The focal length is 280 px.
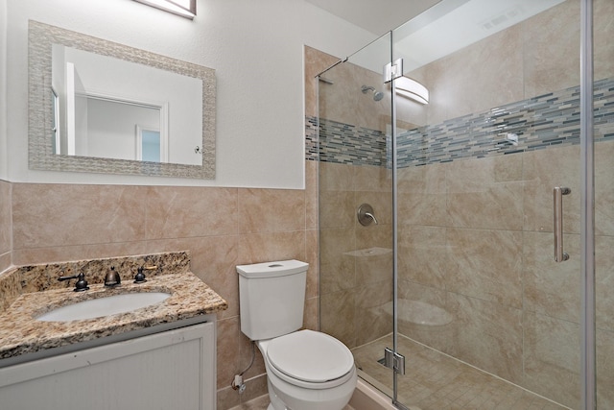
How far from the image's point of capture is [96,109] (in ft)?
4.19

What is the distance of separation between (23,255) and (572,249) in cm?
230

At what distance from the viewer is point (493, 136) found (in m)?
1.52

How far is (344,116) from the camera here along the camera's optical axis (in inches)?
76.0

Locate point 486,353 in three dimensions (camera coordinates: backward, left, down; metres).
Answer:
(-1.63, -1.04, 0.86)

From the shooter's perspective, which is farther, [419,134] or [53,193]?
[419,134]

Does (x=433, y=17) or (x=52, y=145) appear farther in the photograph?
(x=433, y=17)

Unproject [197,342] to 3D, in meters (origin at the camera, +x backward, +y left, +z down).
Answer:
(-0.96, 0.37, 0.47)

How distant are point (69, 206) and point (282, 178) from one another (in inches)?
42.5

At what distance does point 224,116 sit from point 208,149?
22 centimetres

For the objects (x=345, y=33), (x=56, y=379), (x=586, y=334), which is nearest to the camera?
(x=56, y=379)

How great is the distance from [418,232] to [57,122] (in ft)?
6.33

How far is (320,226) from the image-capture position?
6.55 ft

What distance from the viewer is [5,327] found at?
0.80m

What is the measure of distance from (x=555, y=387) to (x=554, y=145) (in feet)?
3.78

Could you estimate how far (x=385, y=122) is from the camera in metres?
1.71

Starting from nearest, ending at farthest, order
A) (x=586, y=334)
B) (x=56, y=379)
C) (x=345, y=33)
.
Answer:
(x=56, y=379), (x=586, y=334), (x=345, y=33)

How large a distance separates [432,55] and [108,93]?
1724 mm

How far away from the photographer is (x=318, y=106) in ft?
6.57

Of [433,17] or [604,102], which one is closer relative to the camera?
[604,102]

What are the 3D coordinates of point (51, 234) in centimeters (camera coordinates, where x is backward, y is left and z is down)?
(-119, 108, 13)

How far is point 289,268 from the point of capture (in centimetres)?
161

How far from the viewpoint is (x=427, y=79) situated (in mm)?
1661
